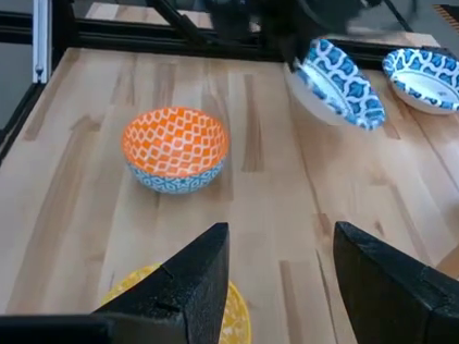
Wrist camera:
sideways and up-down gripper shift to the yellow bowl at x=234, y=336	Left by 0.03 m, down by 0.17 m
finger-to-orange bowl at x=174, y=137 gap	0.38 m
